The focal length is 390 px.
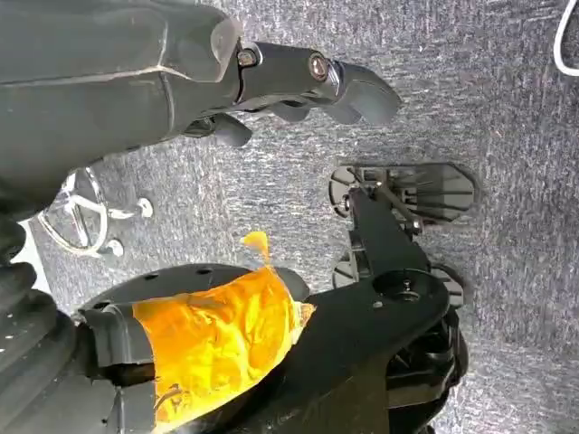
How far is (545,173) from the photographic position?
19.62 inches

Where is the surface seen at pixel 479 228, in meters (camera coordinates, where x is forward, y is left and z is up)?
(0.561, -0.273, -0.016)

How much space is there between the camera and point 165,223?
88.9 centimetres

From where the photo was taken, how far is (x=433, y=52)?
0.520m

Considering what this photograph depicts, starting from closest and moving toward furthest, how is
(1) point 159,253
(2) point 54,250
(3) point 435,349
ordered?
(3) point 435,349, (1) point 159,253, (2) point 54,250

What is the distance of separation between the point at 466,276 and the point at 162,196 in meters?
0.627

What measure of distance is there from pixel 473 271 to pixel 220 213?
0.476 meters

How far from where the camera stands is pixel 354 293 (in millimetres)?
264

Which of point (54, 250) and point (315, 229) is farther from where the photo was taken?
point (54, 250)

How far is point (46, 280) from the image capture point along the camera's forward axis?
126.0 centimetres

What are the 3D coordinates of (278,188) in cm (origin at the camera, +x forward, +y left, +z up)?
(71.0, 2.0, 5.1)

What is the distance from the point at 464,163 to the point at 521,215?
4.08 inches

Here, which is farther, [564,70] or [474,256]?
[474,256]

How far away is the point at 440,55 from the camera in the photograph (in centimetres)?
51.7

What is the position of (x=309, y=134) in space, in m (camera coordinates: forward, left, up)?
(0.648, -0.034, 0.136)

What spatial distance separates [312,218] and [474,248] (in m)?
0.265

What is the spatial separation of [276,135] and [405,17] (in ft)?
0.881

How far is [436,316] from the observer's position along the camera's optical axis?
23.1 cm

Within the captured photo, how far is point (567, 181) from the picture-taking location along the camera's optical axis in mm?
490

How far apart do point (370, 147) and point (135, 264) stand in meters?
0.679

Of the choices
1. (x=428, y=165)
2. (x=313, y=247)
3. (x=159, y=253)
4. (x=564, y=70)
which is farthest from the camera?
(x=159, y=253)

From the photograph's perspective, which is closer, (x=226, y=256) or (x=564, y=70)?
(x=564, y=70)

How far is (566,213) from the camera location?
50.1 cm
